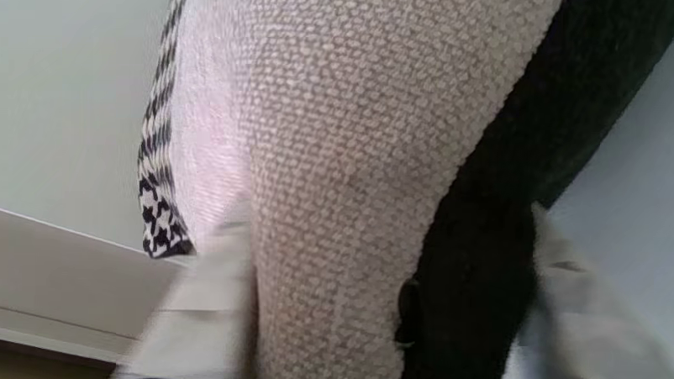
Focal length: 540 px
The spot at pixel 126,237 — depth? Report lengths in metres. 0.536
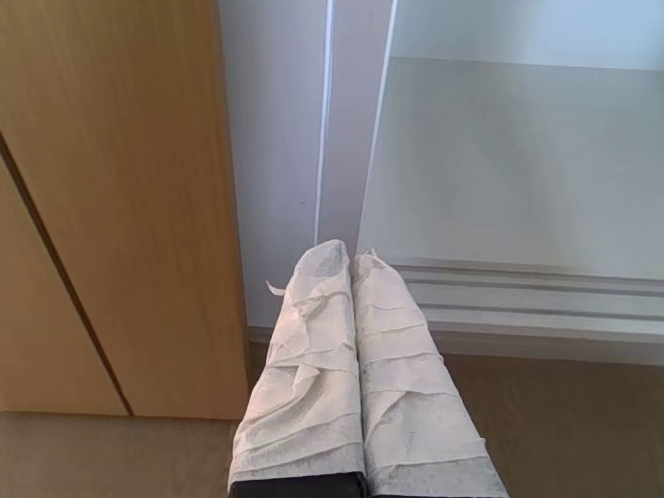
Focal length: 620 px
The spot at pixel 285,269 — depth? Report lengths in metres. 0.722
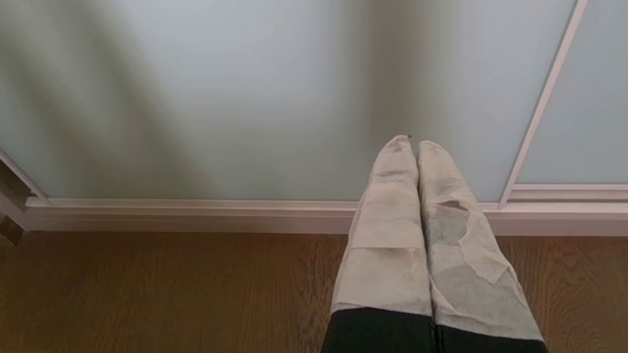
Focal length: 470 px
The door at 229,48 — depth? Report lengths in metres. 0.592
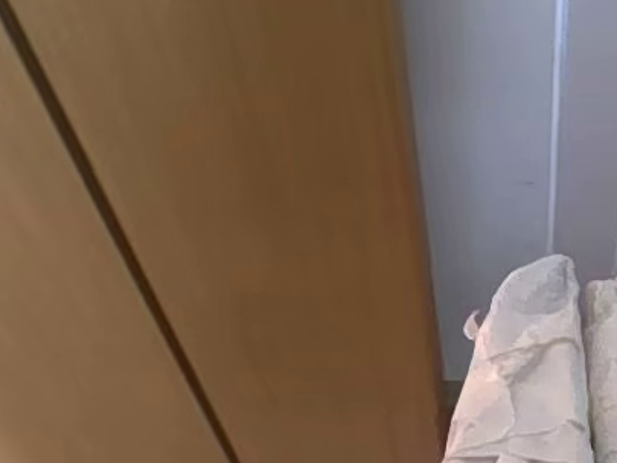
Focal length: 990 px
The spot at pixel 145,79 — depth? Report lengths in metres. 0.447
